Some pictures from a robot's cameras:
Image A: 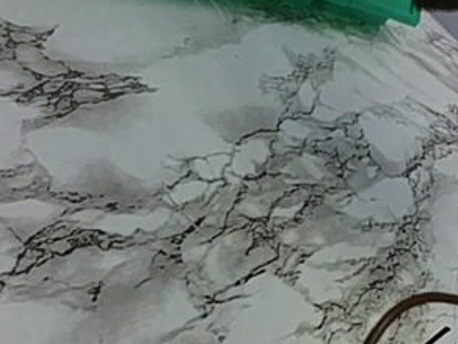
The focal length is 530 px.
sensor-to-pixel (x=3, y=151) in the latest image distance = 177 millimeters.
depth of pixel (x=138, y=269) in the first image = 174 millimeters.
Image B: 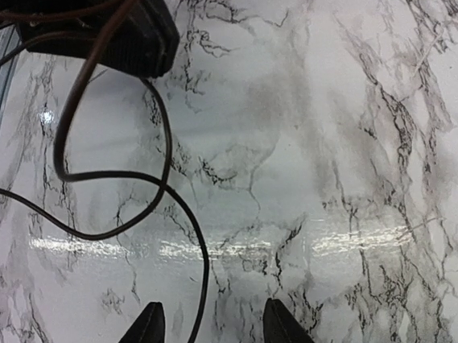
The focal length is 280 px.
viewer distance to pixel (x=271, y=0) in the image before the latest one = 397 millimeters.
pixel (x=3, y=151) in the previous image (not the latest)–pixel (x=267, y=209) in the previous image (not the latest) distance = 111 millimeters.
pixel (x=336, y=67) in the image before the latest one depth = 373 millimeters.
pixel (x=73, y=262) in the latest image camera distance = 149 millimeters.
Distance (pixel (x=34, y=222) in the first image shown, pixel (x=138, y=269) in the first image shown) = 38 millimeters.
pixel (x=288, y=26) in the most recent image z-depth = 151 millimeters.
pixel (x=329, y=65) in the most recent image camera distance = 140 millimeters.
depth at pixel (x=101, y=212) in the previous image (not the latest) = 182 millimeters.
